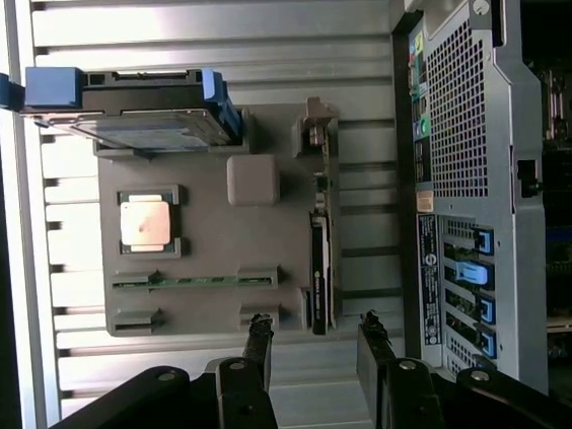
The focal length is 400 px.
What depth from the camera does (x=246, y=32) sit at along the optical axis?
14.42 inches

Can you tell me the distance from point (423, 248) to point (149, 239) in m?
0.243

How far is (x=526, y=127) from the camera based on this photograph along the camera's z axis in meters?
0.202

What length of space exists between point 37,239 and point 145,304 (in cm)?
11.8

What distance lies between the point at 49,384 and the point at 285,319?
0.763 feet

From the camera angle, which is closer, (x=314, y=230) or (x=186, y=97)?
(x=186, y=97)

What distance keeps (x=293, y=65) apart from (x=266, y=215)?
0.141m

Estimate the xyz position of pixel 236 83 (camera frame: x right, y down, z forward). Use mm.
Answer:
(-45, -120, 368)

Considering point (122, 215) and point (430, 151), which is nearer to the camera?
point (430, 151)

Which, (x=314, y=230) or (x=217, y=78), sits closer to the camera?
(x=217, y=78)

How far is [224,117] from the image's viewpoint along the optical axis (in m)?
0.257

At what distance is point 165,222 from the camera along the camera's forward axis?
350mm

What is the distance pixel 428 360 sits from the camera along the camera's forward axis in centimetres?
36.1

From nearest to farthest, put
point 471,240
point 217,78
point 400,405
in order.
point 400,405, point 217,78, point 471,240

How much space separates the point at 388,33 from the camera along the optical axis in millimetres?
366

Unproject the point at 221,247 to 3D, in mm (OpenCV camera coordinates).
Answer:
(-58, 31, 367)

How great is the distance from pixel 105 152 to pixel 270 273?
6.58 inches

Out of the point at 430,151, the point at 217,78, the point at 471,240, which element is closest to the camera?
the point at 217,78

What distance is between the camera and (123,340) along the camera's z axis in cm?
37.7

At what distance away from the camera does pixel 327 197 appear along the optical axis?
0.293 metres

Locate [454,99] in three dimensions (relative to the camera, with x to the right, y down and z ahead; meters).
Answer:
(0.115, -0.078, 0.268)

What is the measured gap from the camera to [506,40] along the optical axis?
215 mm

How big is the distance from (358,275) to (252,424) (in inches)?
12.02
